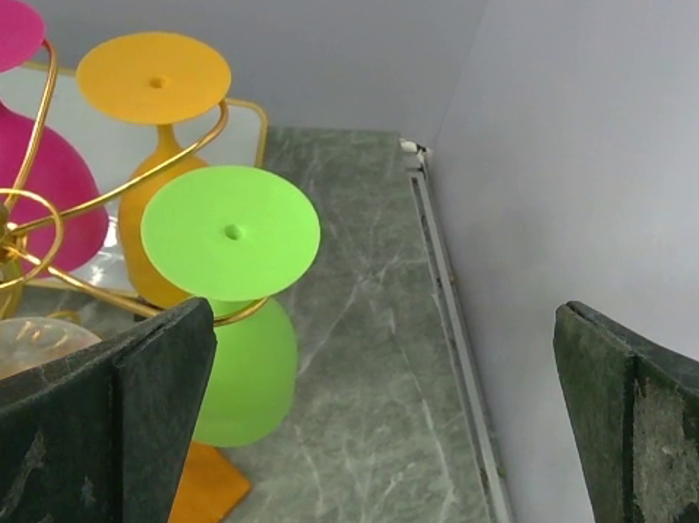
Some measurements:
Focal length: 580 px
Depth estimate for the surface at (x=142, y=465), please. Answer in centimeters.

11.2 centimeters

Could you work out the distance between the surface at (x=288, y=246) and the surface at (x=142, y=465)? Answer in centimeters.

15.3 centimeters

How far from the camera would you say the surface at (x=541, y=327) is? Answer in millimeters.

523 millimeters

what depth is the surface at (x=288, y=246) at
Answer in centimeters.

25.7 centimeters

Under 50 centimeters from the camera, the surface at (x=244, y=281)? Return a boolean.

True

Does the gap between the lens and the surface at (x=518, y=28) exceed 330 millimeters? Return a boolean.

True

